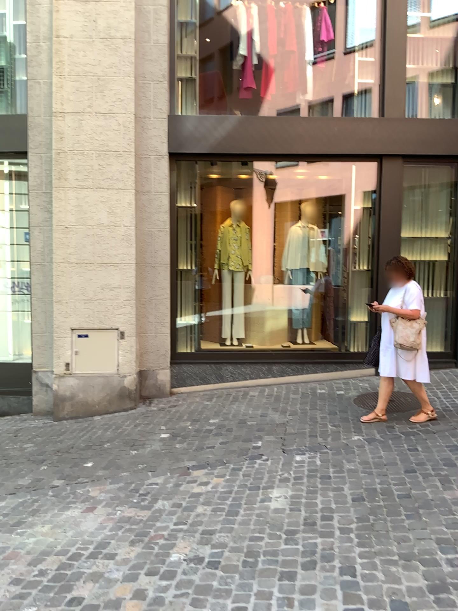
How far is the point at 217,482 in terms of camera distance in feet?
12.5

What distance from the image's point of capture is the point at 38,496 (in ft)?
12.8

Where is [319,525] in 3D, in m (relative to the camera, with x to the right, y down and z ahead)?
(0.53, 1.30, 3.00)

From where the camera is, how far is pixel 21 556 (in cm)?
297

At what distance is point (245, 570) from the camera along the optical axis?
2594mm

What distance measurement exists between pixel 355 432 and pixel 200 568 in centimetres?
246

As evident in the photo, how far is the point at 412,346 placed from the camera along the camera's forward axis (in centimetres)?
475

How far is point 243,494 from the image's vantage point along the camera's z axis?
3.54 meters

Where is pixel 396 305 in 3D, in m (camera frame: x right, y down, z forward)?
(1.53, 0.02, 4.68)

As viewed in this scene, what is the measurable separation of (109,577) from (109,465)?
181cm

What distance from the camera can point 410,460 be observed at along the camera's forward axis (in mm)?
3924

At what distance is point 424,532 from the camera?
284 centimetres

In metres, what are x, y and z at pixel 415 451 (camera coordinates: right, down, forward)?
(1.50, 1.19, 4.13)

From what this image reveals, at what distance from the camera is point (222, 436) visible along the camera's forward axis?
193 inches
